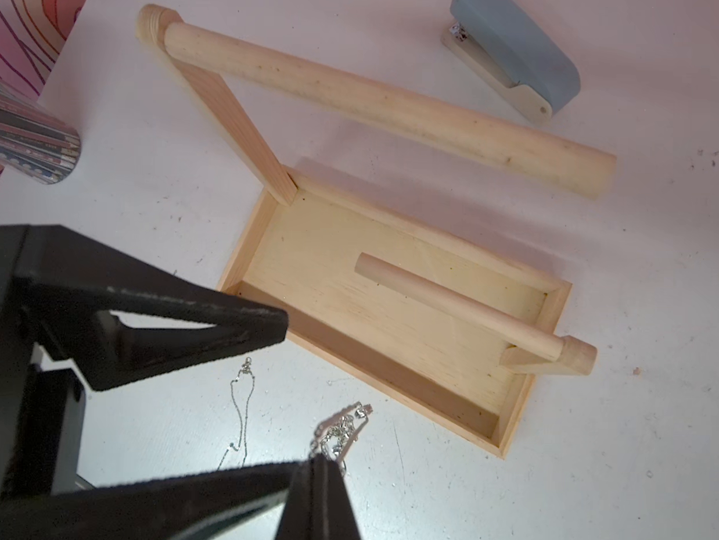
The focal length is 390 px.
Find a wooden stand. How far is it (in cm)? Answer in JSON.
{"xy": [449, 339], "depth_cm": 38.4}
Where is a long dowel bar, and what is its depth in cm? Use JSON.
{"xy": [514, 147], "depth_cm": 16.4}
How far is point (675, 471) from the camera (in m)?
0.326
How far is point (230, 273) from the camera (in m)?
0.418
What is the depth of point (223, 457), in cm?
41.4
